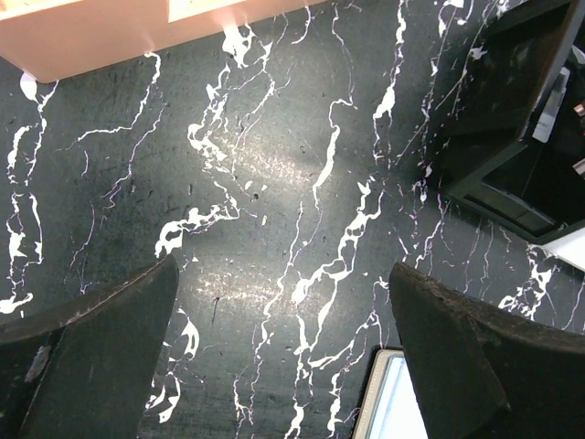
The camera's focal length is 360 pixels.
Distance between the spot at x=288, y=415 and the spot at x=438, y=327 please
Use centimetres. Approximately 23.4cm.
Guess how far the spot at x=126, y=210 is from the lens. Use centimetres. 23.6cm from the camera.
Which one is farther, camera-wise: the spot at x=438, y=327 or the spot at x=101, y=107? The spot at x=101, y=107 is further.
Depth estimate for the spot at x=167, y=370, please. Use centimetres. About 25.7cm from the camera.
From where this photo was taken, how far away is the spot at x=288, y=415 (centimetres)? Its depth is about 29.2cm.
